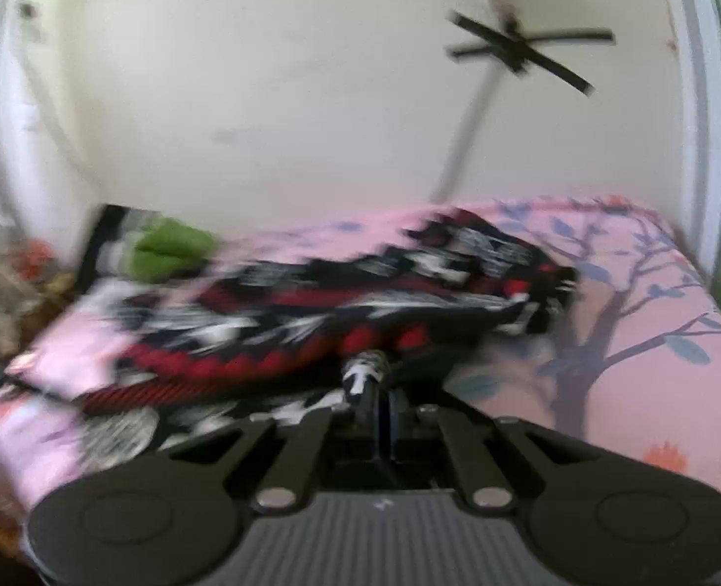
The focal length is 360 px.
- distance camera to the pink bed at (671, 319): 20.9 cm.
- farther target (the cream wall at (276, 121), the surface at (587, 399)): The cream wall at (276, 121).
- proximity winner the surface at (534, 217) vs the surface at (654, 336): The surface at (654, 336).
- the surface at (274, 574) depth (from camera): 3.7 cm.
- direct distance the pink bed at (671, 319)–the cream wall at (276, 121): 59.0 cm.
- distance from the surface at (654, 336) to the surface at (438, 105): 39.7 cm.
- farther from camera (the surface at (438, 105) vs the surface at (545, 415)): The surface at (438, 105).
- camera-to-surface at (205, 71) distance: 52.5 cm.
